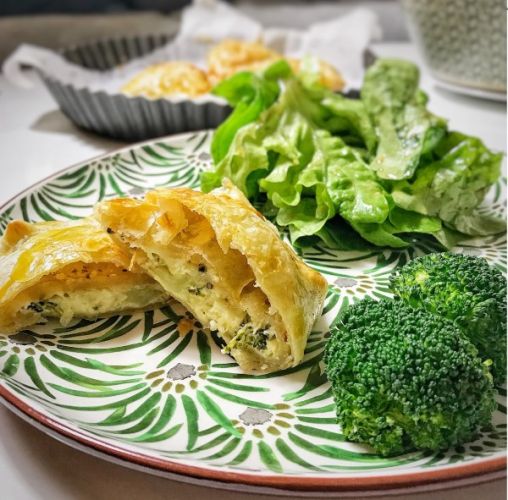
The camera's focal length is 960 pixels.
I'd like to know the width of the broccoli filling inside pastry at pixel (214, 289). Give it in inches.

approx. 1 inch

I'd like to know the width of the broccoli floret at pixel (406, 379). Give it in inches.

approx. 2 inches

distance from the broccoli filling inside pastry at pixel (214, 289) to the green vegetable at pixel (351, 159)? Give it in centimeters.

approx. 14 centimeters

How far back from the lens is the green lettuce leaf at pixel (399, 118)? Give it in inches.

approx. 19 inches

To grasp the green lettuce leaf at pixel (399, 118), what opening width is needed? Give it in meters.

approx. 0.03 meters

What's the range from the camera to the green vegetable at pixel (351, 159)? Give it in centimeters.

approx. 47 centimeters

